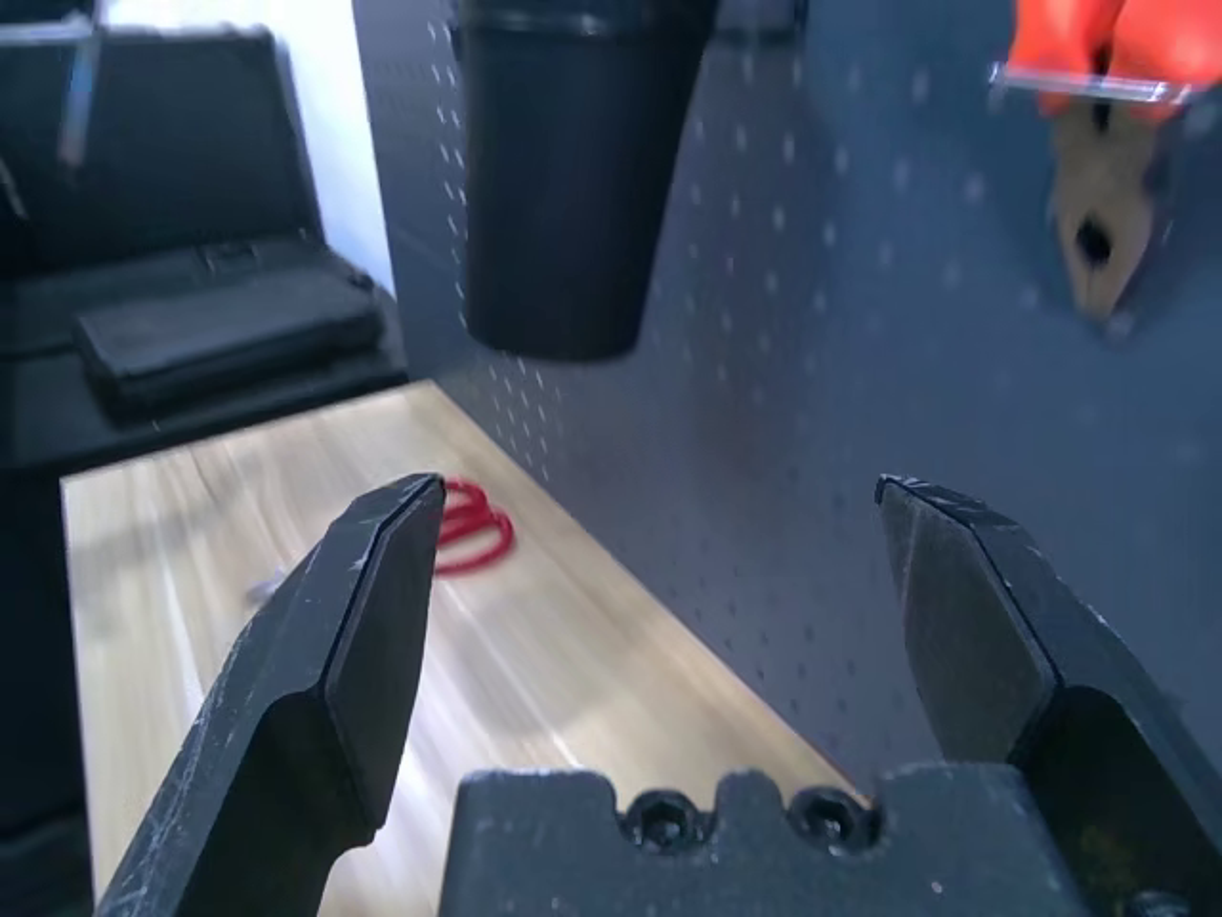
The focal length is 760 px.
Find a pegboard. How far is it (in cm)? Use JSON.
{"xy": [860, 316], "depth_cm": 25.3}
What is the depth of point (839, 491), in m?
0.28
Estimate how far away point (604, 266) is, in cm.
23.2
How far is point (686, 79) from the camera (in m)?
0.22
